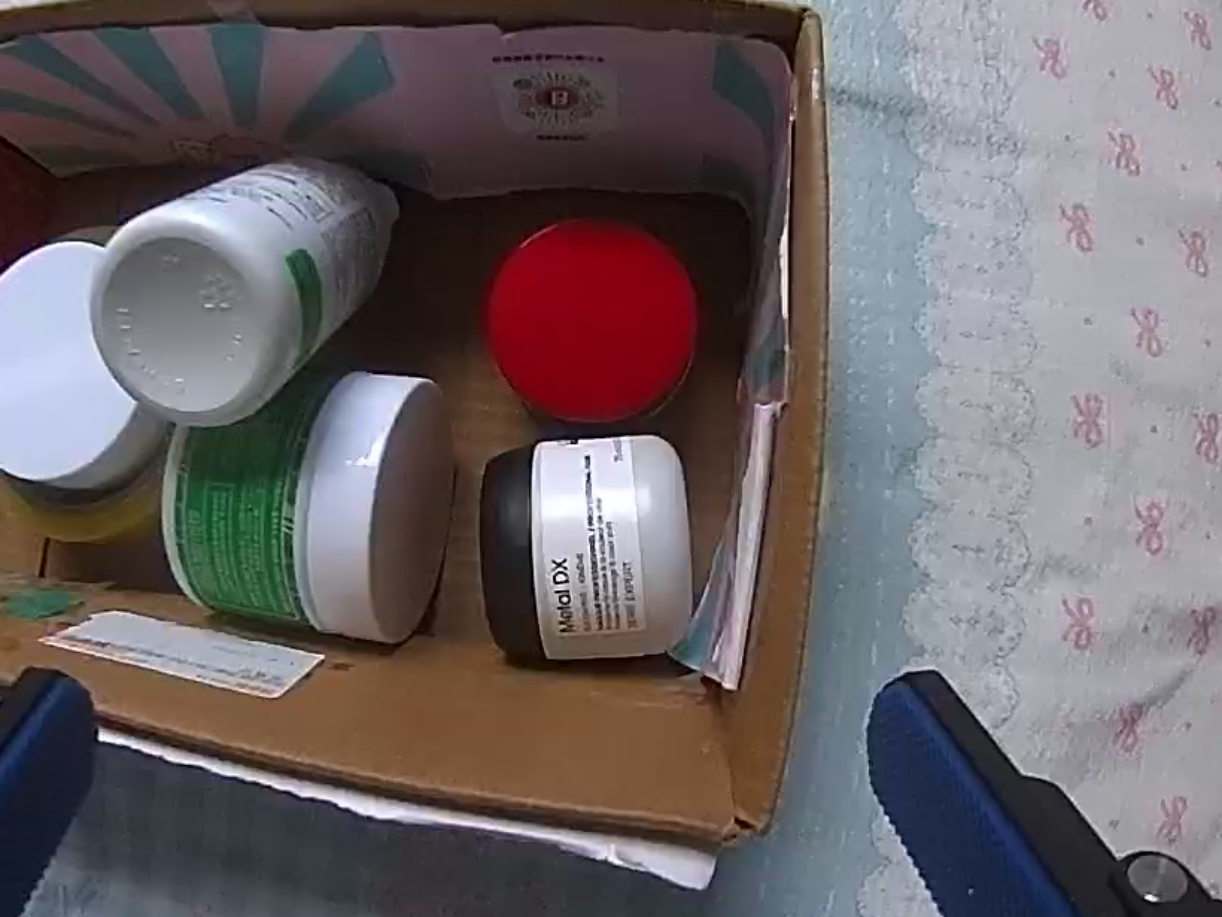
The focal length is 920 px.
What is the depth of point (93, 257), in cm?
23.0
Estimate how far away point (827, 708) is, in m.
0.23
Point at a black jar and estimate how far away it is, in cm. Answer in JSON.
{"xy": [587, 550], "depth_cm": 20.0}
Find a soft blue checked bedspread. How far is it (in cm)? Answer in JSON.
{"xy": [1221, 297], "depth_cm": 21.8}
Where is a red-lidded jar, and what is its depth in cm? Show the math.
Position in the image: (590, 315)
Edge pixels: (483, 320), (704, 320)
Size in the image = 704 - 483 = 221 px
Real size ≈ 5.3 cm
Distance from the camera = focal length · real size / size in the image = 920 · 5.3 / 221 = 22.1 cm
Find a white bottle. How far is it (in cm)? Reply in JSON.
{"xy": [237, 297], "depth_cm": 17.7}
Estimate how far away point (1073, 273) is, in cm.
23.1
